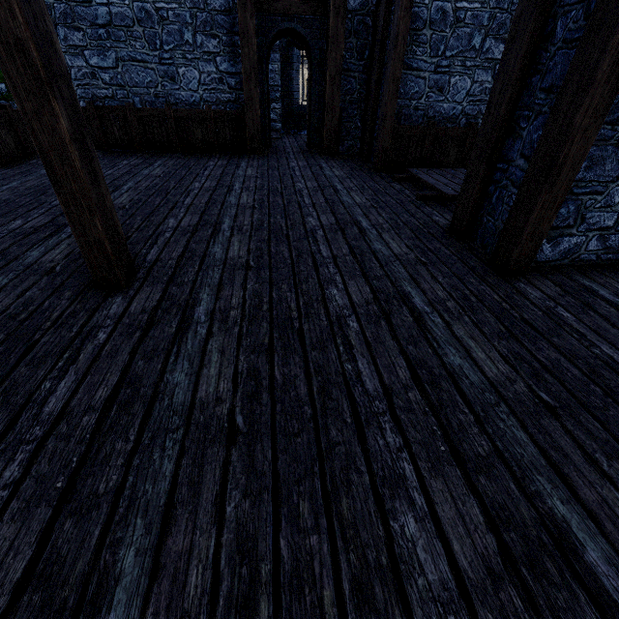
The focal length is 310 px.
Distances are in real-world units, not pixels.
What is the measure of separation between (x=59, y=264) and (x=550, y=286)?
17.1ft

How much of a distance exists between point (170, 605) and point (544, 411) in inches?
87.7

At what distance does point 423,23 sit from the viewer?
603 cm

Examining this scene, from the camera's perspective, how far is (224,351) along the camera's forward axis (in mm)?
2318

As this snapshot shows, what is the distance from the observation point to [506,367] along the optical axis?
2281mm

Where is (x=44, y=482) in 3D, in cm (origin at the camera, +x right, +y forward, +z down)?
(-131, 154, 86)

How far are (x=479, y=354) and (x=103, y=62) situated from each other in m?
10.1

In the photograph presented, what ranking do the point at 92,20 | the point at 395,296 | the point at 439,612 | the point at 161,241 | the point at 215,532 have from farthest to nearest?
the point at 92,20 → the point at 161,241 → the point at 395,296 → the point at 215,532 → the point at 439,612

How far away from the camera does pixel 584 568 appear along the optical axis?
1.33 metres

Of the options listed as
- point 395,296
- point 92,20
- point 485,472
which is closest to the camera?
point 485,472

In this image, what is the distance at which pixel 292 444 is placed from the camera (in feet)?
5.71

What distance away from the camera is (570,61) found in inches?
107

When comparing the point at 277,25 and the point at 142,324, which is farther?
the point at 277,25

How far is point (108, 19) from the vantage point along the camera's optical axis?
6953 millimetres

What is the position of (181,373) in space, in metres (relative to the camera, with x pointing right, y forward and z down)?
(-0.88, 2.13, 0.44)

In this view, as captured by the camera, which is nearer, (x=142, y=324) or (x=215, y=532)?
(x=215, y=532)

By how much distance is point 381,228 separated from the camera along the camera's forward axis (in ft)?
14.5

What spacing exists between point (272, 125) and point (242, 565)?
13588 mm

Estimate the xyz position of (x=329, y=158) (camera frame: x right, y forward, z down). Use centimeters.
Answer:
(55, 857, -419)

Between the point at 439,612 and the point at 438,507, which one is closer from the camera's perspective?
the point at 439,612

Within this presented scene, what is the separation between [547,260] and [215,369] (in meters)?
3.84

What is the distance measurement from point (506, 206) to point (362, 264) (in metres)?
1.78

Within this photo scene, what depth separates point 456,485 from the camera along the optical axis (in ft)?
5.21
